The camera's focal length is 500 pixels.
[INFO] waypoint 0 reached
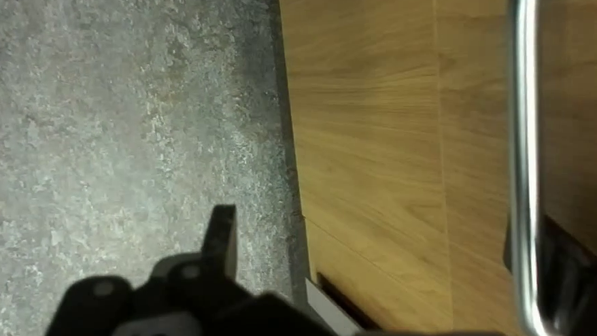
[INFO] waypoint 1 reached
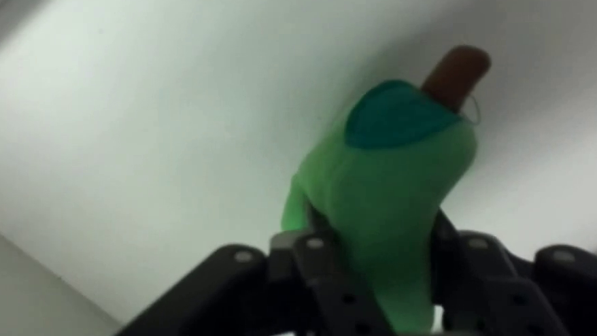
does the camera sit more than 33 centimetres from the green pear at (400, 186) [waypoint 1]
No
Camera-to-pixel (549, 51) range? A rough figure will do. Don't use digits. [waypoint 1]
Twenty centimetres
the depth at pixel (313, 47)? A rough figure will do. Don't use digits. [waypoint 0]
Seventy-three centimetres
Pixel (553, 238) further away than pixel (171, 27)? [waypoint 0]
No
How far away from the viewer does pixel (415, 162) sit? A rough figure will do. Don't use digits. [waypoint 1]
Fifteen centimetres
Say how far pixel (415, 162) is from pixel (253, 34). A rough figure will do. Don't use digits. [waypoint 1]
Eight centimetres
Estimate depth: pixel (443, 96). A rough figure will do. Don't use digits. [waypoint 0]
Forty-eight centimetres
